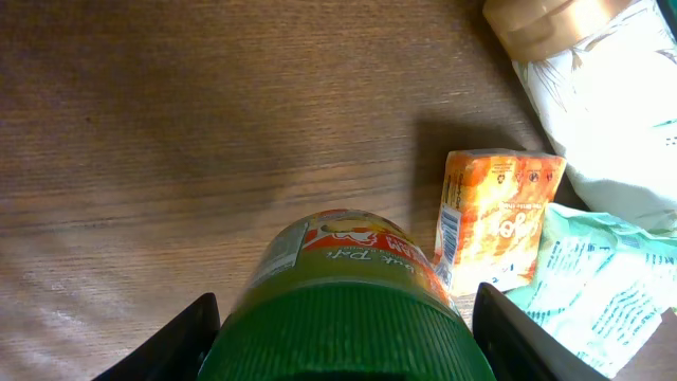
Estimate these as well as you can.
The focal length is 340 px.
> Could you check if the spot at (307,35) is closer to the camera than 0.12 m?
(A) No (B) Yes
A
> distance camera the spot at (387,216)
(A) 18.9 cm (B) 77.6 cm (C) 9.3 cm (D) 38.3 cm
A
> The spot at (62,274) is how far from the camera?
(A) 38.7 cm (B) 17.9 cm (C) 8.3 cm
B
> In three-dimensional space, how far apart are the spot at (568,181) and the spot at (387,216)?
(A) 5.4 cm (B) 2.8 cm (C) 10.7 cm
C
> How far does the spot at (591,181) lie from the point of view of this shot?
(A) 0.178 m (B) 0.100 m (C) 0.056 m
A
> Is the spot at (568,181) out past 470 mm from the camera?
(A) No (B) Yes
A
